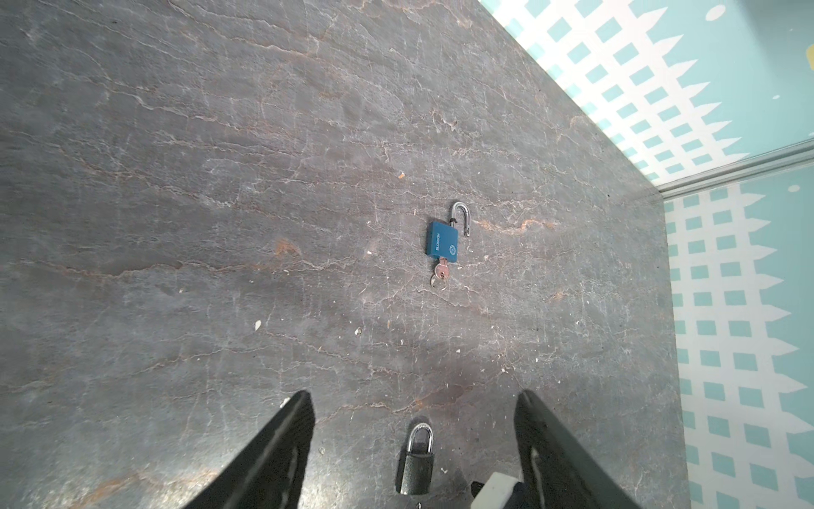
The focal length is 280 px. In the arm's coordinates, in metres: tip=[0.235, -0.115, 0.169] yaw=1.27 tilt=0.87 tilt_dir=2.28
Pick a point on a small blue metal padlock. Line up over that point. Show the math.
Small blue metal padlock: pixel (442, 234)
Where the gripper would land: (301, 357)
Offset right in the image ≈ 0.133 m
Offset up in the image ≈ 0.110 m
Image right, in the arm's axes = (cos(yaw), sin(yaw)) = (cos(1.27), sin(1.27)) = (0.296, 0.955)
Image up, in the arm's axes = (-sin(yaw), cos(yaw)) = (-0.955, 0.296)
Move = offset right × image right + offset up × image up = 0.133 × (0.296, 0.955) + 0.110 × (-0.955, 0.296) = (-0.066, 0.160) m
Target = tip + move = (0.235, -0.115) + (-0.066, 0.160) = (0.169, 0.045) m
Length of the move = √((-0.066)² + 0.160²) = 0.173 m
Already lined up (within 0.02 m)? 0.173 ≥ 0.02, so no
